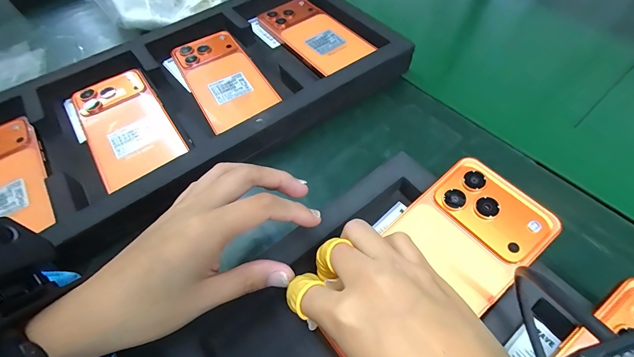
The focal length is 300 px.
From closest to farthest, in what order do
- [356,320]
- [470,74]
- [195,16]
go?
[356,320]
[195,16]
[470,74]

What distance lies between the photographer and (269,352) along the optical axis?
7.73 inches

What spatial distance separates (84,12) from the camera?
45.1 centimetres

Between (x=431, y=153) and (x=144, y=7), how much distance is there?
38.6cm

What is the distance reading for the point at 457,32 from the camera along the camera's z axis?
1.277 metres

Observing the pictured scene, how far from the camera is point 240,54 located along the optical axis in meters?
0.348

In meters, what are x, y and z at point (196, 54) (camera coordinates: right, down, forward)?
(-0.140, -0.143, 0.345)

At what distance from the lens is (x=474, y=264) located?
19.3cm

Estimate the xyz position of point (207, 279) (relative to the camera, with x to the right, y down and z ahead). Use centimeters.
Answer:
(-5.6, 5.2, 15.3)

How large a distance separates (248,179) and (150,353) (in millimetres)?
139

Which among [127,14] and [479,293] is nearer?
[479,293]

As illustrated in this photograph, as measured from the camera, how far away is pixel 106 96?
0.328 meters

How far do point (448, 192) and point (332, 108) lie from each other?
147 mm

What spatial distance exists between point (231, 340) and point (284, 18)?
14.11 inches

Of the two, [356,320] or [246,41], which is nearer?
[356,320]

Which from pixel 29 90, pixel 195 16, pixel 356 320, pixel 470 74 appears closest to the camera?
pixel 356 320

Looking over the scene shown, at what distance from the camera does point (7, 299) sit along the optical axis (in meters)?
0.140

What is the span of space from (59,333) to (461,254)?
0.737 feet

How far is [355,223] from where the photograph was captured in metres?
0.171

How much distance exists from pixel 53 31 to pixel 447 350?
23.46 inches

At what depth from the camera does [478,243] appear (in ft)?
0.645

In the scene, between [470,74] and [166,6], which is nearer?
[166,6]

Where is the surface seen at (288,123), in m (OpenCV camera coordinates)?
(-0.027, -0.052, 0.278)
